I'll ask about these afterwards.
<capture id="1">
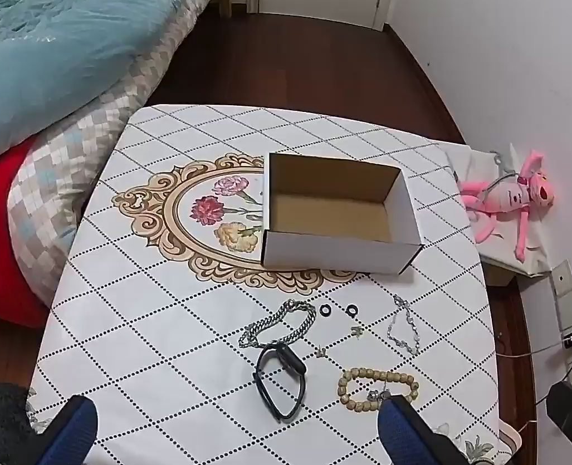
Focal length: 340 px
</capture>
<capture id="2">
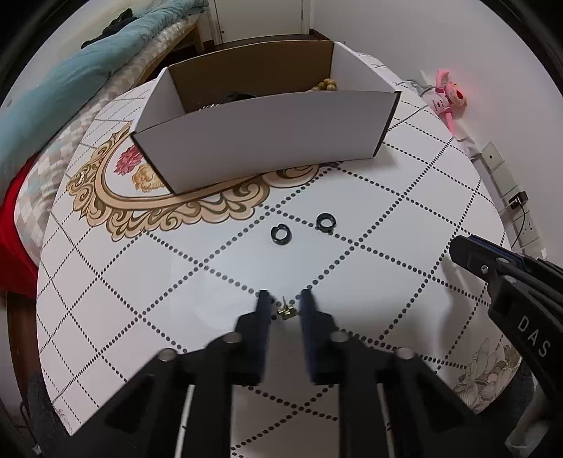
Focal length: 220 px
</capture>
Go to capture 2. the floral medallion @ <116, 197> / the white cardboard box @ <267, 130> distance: 16.3 cm
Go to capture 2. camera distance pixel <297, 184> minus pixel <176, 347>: 4.3 cm
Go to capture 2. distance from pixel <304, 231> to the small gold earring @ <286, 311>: 5.4 cm
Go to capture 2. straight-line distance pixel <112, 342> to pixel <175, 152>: 15.2 cm
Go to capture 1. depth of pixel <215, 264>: 39.1 cm
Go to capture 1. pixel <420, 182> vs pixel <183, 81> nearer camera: pixel <420, 182>
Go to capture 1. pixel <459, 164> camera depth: 96.6 cm
